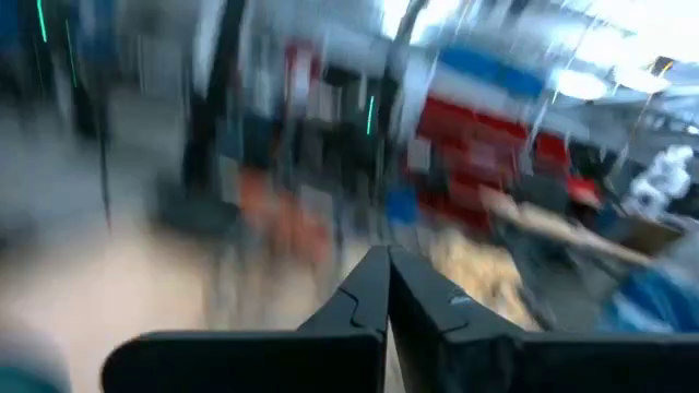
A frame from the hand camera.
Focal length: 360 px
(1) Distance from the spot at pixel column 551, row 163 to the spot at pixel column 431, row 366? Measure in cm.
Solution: 390.9
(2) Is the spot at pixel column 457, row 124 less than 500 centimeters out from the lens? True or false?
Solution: true
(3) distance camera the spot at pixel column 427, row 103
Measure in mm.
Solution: 3286
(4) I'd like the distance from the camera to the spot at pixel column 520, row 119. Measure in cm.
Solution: 336.3
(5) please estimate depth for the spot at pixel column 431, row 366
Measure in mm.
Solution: 63
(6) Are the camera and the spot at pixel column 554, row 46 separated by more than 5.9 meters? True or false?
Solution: false
